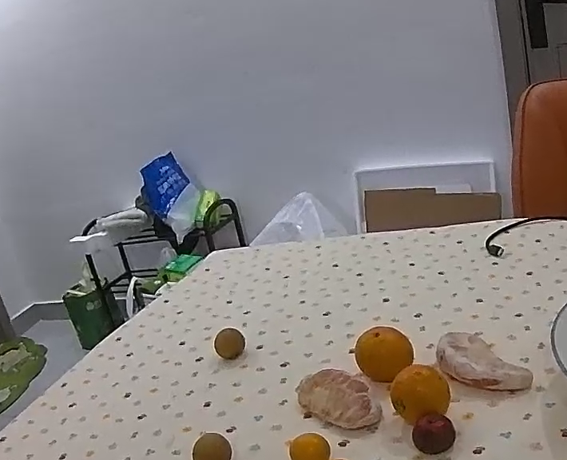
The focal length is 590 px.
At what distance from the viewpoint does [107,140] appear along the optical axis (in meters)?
2.352

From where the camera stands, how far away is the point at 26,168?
259.1 cm

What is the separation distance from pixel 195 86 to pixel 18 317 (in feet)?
5.089

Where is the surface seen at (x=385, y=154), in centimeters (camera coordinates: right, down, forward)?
(32.5, -25.0, 192.8)

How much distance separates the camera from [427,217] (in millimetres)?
1861

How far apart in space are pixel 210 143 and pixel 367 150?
58.5 cm

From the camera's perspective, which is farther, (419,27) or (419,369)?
(419,27)

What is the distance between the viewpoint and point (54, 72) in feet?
7.698

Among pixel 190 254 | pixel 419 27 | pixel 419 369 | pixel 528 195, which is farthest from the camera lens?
pixel 190 254

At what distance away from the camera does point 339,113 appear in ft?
6.373

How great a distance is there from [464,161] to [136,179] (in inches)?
49.89

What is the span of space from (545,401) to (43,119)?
2.514 meters

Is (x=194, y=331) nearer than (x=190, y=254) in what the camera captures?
Yes

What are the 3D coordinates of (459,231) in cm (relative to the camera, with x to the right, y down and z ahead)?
(20.3, -0.2, 67.5)

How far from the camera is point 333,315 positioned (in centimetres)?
54.7

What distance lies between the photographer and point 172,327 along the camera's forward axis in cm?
60.6

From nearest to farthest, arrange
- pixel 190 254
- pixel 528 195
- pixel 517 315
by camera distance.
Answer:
1. pixel 517 315
2. pixel 528 195
3. pixel 190 254

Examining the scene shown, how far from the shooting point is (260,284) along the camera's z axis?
662 mm

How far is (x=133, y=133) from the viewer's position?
7.513ft

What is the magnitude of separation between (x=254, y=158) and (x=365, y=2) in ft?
2.185

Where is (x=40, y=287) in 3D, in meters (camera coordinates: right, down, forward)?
(-1.216, 0.237, 2.804)

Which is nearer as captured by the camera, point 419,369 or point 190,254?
point 419,369

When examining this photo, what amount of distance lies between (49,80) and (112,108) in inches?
14.57
